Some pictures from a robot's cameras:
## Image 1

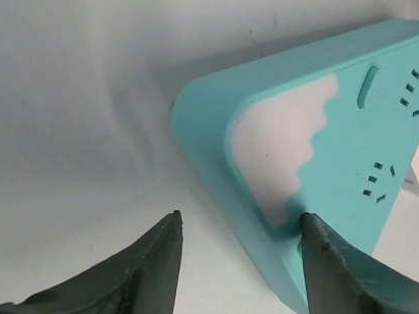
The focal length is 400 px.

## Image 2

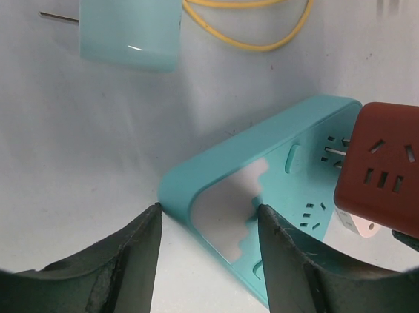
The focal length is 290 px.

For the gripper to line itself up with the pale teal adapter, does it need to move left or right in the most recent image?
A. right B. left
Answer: B.
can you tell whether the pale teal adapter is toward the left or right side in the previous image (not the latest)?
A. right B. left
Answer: A.
